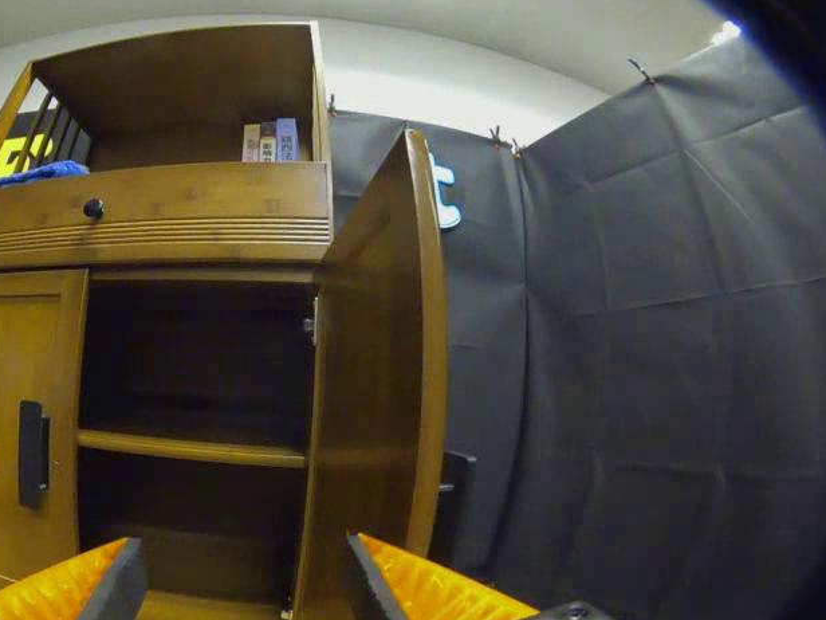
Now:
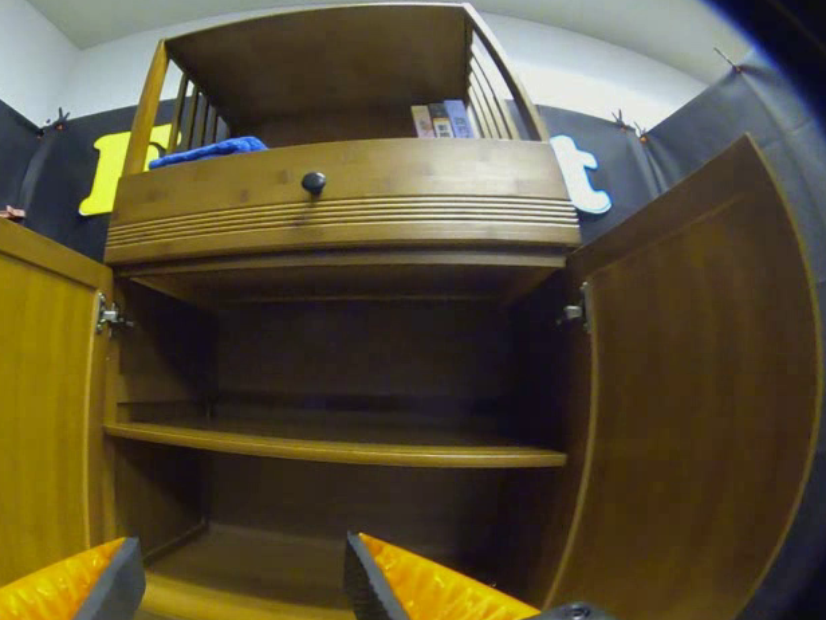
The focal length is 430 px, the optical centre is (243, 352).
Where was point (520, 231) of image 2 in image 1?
[266, 249]
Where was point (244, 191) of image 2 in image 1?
[44, 213]
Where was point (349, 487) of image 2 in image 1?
[165, 479]
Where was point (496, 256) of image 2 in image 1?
[242, 273]
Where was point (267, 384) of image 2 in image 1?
[91, 382]
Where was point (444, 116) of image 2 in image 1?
[272, 134]
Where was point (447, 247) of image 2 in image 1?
[197, 265]
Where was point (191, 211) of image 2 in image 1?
[3, 230]
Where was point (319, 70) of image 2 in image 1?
[171, 89]
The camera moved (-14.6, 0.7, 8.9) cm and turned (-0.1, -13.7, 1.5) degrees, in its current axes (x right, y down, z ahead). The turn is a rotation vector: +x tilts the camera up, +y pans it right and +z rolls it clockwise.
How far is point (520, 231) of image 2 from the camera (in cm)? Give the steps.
Match in image 1: (266, 249)
Lens distortion: too large to triangulate
Estimated depth ≈ 35.0 cm
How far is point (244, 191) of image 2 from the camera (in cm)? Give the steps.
Match in image 1: (44, 213)
Lens distortion: too large to triangulate
Estimated depth ≈ 47.7 cm
